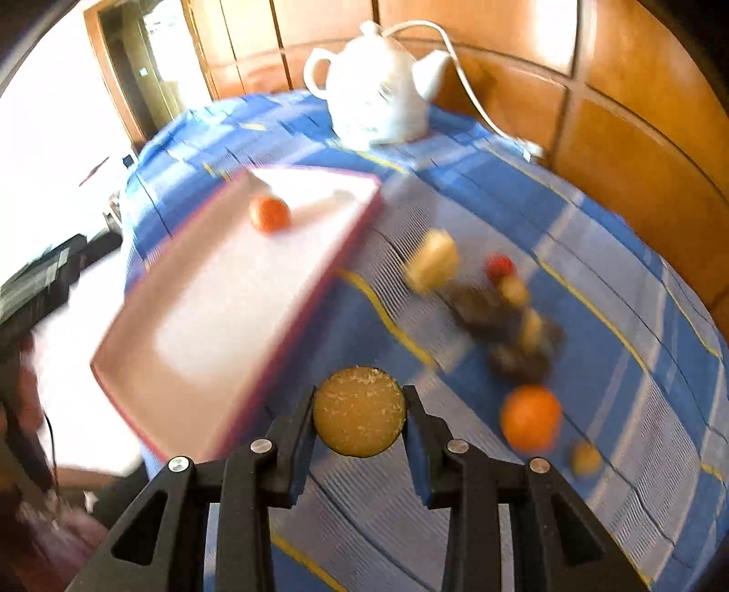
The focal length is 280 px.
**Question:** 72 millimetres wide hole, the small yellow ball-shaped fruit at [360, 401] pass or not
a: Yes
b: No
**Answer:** a

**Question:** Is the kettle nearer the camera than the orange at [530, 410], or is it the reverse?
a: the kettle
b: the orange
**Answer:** b

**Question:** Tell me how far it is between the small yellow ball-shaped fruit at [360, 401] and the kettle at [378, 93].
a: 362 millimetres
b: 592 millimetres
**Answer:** a

